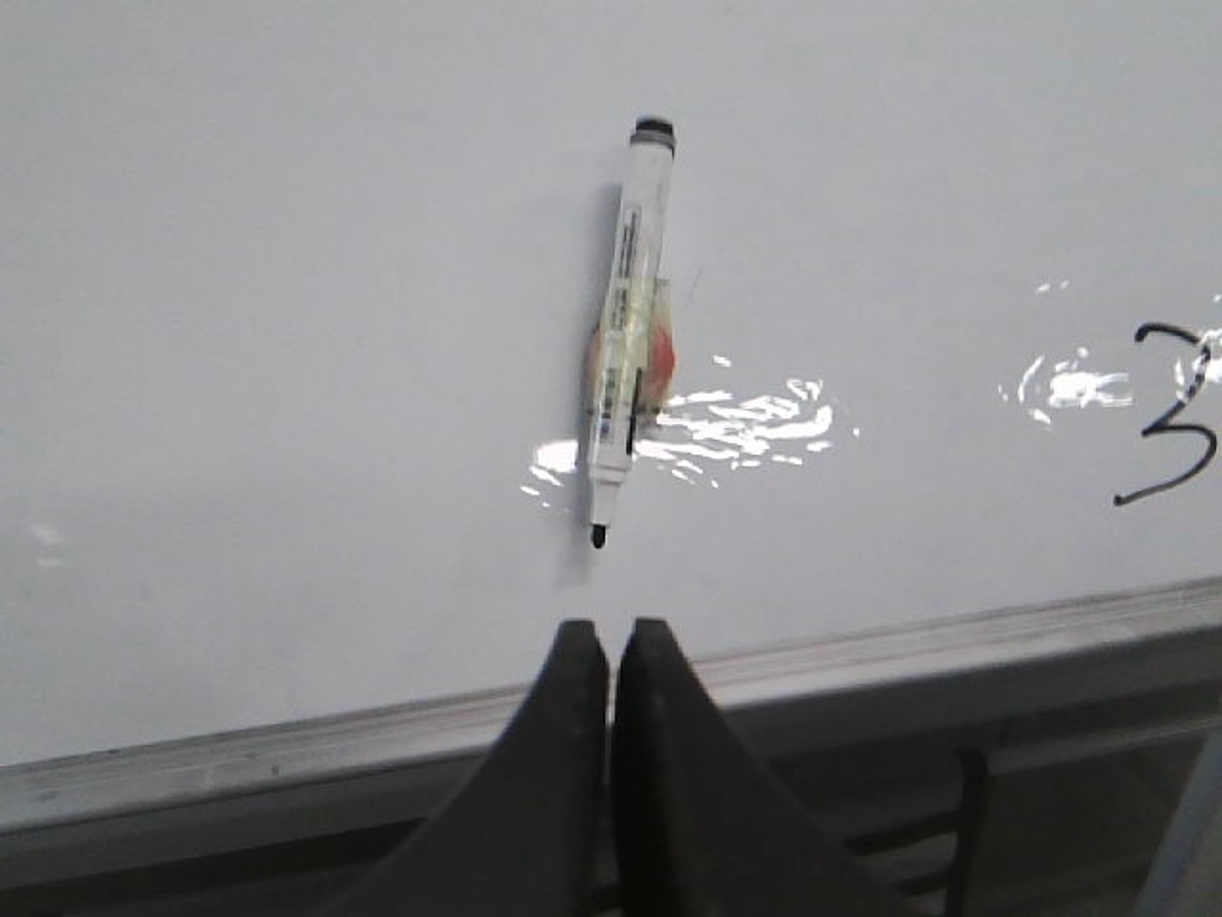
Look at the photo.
breadth of the marker (centimeters):
1.6
physical length of the marker (centimeters):
13.7
distance from camera to the marker (centimeters):
29.9
